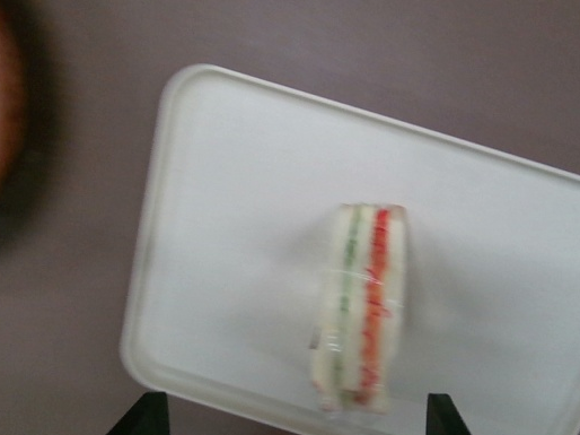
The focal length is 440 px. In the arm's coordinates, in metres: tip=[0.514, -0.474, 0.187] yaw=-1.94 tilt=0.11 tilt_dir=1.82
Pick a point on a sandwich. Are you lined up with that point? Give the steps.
Sandwich: at (361, 310)
Spot straight below the gripper: (333, 287)
Gap right in the picture ≈ 0.020 m
Gap up in the picture ≈ -0.013 m
Picture right, in the arm's axes = (cos(yaw), sin(yaw)) = (cos(-1.94), sin(-1.94)) = (-0.361, -0.933)
Picture up, in the arm's axes = (-sin(yaw), cos(yaw)) = (0.933, -0.361)
Move = gap right · picture right + gap up · picture up = 0.020 · (-0.361, -0.933) + (-0.013) · (0.933, -0.361) = (-0.019, -0.014) m
Target = tip + move = (0.514, -0.474) + (-0.019, -0.014) = (0.495, -0.488) m
Distance to move = √((-0.019)² + (-0.014)²) = 0.024 m
Lined up (within 0.02 m)? 0.024 ≥ 0.02, so no
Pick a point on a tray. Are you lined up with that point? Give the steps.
Tray: at (511, 254)
Spot straight below the gripper: (333, 287)
Gap right in the picture ≈ 0.131 m
Gap up in the picture ≈ 0.015 m
Picture right, in the arm's axes = (cos(yaw), sin(yaw)) = (cos(-1.94), sin(-1.94)) = (-0.361, -0.933)
Picture up, in the arm's axes = (-sin(yaw), cos(yaw)) = (0.933, -0.361)
Move = gap right · picture right + gap up · picture up = 0.131 · (-0.361, -0.933) + 0.015 · (0.933, -0.361) = (-0.033, -0.128) m
Target = tip + move = (0.514, -0.474) + (-0.033, -0.128) = (0.481, -0.602) m
Distance to move = √((-0.033)² + (-0.128)²) = 0.132 m
Lined up (within 0.02 m)? 0.132 ≥ 0.02, so no
